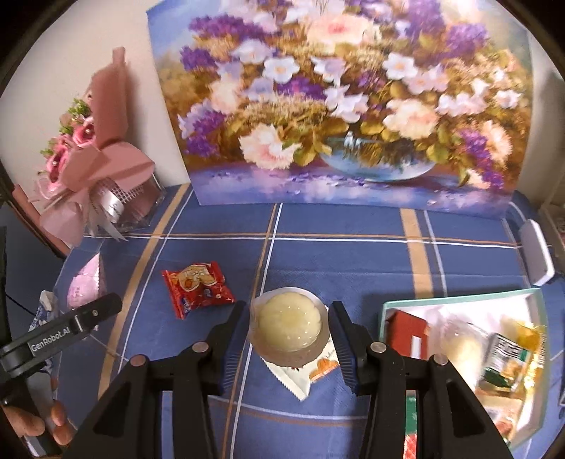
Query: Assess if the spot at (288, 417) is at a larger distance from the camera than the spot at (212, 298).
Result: No
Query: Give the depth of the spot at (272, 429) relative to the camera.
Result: 6.6 inches
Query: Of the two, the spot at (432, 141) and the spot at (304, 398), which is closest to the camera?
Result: The spot at (304, 398)
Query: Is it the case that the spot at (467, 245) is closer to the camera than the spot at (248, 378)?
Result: No
